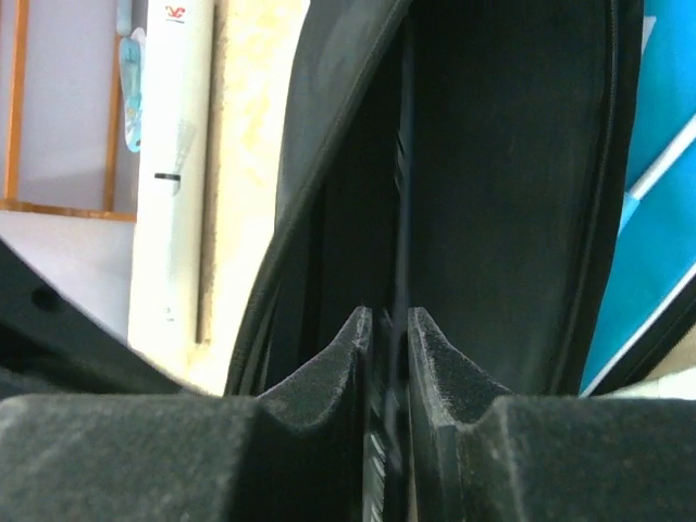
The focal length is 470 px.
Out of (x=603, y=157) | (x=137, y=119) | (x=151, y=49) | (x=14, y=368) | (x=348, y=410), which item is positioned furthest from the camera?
(x=137, y=119)

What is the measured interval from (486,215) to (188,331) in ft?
1.32

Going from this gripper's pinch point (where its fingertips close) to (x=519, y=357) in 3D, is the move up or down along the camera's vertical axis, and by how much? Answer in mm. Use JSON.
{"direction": "down", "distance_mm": 28}

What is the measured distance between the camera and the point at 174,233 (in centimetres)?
51.7

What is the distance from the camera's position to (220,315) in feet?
1.73

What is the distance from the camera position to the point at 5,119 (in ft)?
2.00

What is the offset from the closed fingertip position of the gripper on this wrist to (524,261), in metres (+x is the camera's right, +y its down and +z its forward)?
(0.072, -0.017, 0.073)

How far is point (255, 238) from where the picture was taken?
484 millimetres

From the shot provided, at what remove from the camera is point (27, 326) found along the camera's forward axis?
0.431 ft

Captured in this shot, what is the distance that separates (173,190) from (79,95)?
0.27 meters

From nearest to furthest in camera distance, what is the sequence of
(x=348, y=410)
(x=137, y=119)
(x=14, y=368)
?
1. (x=348, y=410)
2. (x=14, y=368)
3. (x=137, y=119)

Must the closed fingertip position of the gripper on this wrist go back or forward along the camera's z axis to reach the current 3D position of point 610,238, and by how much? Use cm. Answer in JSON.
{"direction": "forward", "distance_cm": 6.6}

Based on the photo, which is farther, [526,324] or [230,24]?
[230,24]

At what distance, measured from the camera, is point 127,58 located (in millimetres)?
647

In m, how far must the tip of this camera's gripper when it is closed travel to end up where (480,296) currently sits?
0.09

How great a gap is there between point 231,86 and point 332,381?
50.0cm

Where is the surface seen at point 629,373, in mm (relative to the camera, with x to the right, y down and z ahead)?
(144, 58, 227)

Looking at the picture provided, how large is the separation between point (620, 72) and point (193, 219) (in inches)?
17.26

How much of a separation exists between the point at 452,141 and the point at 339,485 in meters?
0.20

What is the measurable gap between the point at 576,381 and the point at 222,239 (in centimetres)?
40.4

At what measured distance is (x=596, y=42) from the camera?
0.22 meters

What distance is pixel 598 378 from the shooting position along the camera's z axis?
23.5 centimetres

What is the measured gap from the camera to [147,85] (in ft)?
1.71

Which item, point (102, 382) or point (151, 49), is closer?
point (102, 382)

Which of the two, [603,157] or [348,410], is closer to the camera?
[348,410]

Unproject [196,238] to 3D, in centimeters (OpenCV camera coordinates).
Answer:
(-16.5, -2.4, 54.0)

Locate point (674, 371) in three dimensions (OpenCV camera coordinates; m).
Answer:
(0.163, 0.055, 0.218)
